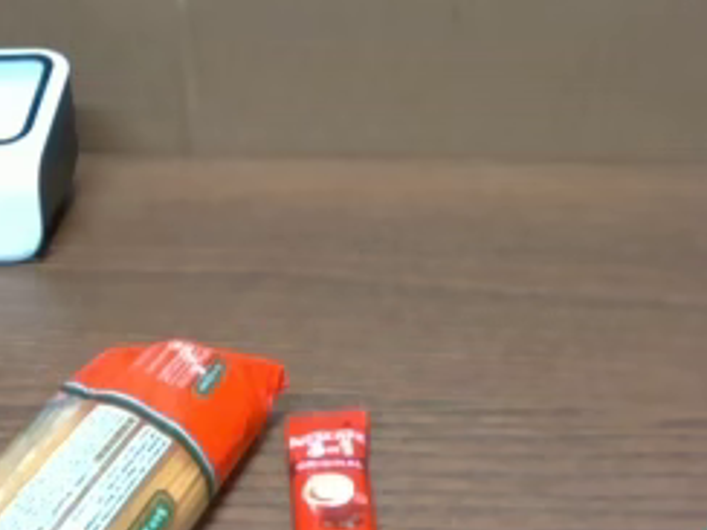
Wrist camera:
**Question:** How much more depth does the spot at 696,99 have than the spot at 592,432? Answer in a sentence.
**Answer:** The spot at 696,99 is farther by 202 mm.

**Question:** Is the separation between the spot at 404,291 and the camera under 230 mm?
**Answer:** no

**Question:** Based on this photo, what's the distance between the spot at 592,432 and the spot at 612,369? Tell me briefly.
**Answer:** Best guess: 46 mm.

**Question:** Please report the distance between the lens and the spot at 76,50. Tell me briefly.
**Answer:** Around 618 mm.

